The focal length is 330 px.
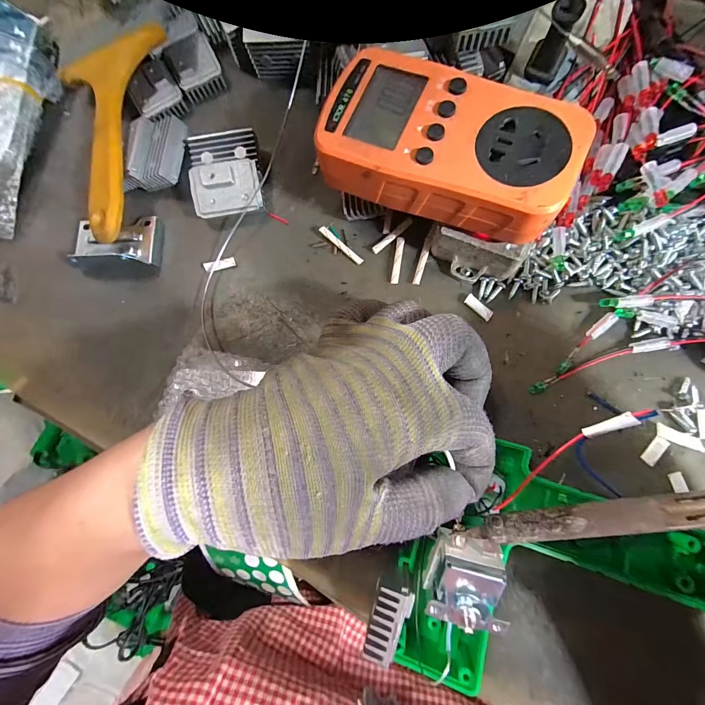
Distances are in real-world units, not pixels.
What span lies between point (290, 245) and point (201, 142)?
91 mm

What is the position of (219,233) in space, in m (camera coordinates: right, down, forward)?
(-0.094, -0.084, 0.233)

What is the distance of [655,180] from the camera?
0.181 metres

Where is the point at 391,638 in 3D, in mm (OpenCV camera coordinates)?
(17, 123, 141)

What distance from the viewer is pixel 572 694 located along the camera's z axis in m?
0.174

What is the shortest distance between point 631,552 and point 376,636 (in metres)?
0.126

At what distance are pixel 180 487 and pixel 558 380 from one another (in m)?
0.205

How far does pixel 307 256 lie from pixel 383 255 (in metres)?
0.052

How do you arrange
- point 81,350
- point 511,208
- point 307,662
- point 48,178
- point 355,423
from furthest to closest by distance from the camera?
point 48,178
point 81,350
point 307,662
point 511,208
point 355,423

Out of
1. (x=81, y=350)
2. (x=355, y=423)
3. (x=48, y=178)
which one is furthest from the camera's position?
(x=48, y=178)

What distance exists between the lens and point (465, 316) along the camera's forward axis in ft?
0.694

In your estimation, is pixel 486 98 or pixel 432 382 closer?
pixel 432 382

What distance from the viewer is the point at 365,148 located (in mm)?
163

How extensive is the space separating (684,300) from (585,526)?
0.163 meters

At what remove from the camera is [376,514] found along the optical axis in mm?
118

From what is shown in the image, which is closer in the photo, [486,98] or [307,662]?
[486,98]

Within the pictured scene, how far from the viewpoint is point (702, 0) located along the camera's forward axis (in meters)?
0.229

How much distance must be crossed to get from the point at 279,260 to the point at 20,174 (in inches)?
8.34

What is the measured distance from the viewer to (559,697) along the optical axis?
17.4 cm

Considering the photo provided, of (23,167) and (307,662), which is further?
(23,167)

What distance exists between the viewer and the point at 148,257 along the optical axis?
8.90 inches

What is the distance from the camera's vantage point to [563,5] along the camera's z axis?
0.166m

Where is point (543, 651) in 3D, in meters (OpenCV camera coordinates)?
(0.104, 0.163, 0.178)
